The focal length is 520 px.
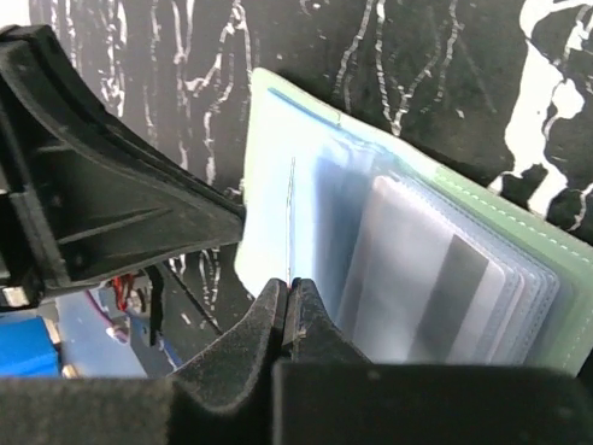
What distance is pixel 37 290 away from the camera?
22.5 cm

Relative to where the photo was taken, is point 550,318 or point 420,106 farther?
point 420,106

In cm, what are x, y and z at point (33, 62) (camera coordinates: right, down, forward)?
(-9.7, -5.9, 19.5)

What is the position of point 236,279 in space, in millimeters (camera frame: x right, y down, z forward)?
(-31, 30, 278)

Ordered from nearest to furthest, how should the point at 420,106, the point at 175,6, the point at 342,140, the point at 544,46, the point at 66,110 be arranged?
the point at 544,46 → the point at 420,106 → the point at 342,140 → the point at 66,110 → the point at 175,6

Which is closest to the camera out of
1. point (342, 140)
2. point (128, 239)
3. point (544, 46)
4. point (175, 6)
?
point (544, 46)

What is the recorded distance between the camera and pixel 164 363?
40.4cm

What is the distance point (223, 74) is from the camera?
0.826ft

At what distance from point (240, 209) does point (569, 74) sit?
0.503 feet

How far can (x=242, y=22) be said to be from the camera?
0.758 ft

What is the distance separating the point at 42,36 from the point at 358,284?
0.159 m

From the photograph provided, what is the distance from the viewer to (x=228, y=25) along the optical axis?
240 mm

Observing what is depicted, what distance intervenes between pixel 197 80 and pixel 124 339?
29.4cm

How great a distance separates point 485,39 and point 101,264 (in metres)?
0.182

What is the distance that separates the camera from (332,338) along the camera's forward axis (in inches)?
3.78

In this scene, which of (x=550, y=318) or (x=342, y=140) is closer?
(x=550, y=318)

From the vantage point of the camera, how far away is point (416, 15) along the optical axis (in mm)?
154

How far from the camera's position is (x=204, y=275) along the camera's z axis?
1.019 feet

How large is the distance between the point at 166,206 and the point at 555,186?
15.9 cm

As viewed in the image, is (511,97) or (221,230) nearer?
(511,97)

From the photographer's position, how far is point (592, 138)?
11.9 centimetres

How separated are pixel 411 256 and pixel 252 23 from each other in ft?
0.422

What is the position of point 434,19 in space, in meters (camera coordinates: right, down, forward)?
(0.040, -0.058, 0.149)
